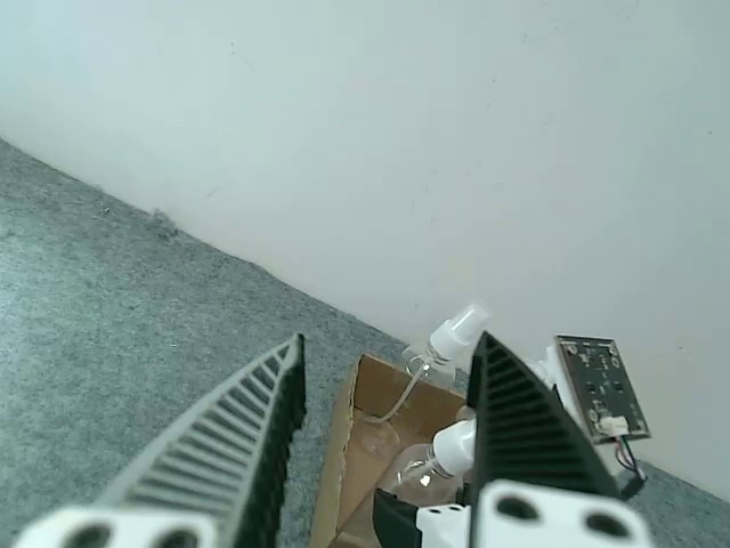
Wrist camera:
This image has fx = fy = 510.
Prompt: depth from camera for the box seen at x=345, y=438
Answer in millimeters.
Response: 333mm

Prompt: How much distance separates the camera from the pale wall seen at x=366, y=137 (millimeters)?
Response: 453mm

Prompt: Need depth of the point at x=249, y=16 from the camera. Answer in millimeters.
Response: 423mm

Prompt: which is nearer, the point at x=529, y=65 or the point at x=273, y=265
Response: the point at x=529, y=65

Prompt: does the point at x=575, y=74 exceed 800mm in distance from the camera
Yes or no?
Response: no

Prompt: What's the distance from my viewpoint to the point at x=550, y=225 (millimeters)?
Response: 459mm

